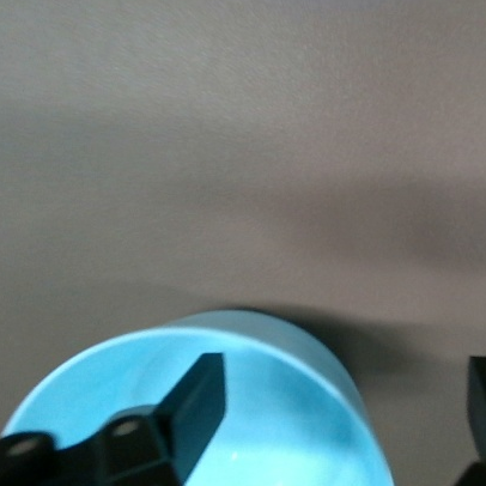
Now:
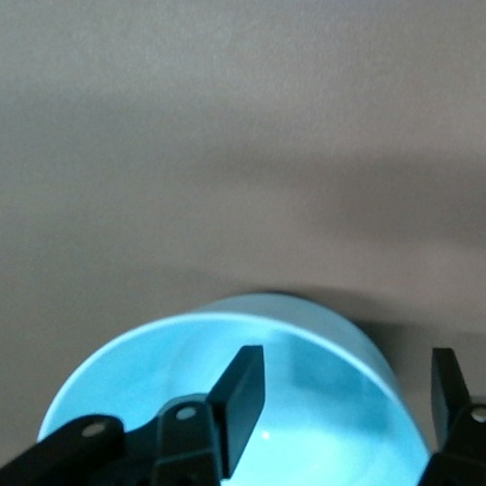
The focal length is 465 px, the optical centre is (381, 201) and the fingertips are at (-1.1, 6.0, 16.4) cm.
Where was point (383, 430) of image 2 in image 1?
[348, 444]
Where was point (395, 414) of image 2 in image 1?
[358, 428]
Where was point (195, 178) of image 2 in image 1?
[168, 196]
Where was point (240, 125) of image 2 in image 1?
[215, 144]
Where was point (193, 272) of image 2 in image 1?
[162, 288]
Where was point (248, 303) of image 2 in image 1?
[216, 319]
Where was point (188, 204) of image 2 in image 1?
[160, 221]
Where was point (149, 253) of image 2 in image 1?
[119, 268]
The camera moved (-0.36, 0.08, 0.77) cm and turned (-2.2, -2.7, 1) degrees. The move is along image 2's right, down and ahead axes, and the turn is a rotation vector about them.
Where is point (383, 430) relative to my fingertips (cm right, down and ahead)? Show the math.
Match in image 1: (348, 444)
Lens distortion: small
With the camera's turn undone = (348, 444) rotated by (2.2, 2.7, -1) degrees = (374, 422)
Disparity in x = 374 - 383 = -9 px, too small to triangulate
Depth ≈ 17.4 cm
Right of the camera = (x - centre x) * depth / focal length = (383 - 381) * 17.4 / 465 = 0.1 cm
Down from the camera = (y - centre y) * depth / focal length = (430 - 201) * 17.4 / 465 = 8.6 cm
Offset = (right, down, depth) - fingertips = (0.1, 8.6, 17.4) - (-1.1, 6.0, 16.4) = (1.2, 2.6, 1.0) cm
Would the fingertips close on that exact spot? no
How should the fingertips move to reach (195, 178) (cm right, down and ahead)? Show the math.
Match in image 1: (168, 196)
Lens distortion: small
With the camera's turn undone = (168, 196) rotated by (2.2, 2.7, -1) degrees = (194, 182)
Disparity in y = 182 - 178 = 4 px, too small to triangulate
Depth ≈ 16.5 cm
Right of the camera = (x - centre x) * depth / focal length = (195 - 381) * 16.5 / 465 = -6.6 cm
Down from the camera = (y - centre y) * depth / focal length = (178 - 201) * 16.5 / 465 = -0.8 cm
Offset = (right, down, depth) - fingertips = (-6.6, -0.8, 16.5) - (-1.1, 6.0, 16.4) = (-5.5, -6.8, 0.1) cm
Would the fingertips close on that exact spot? no
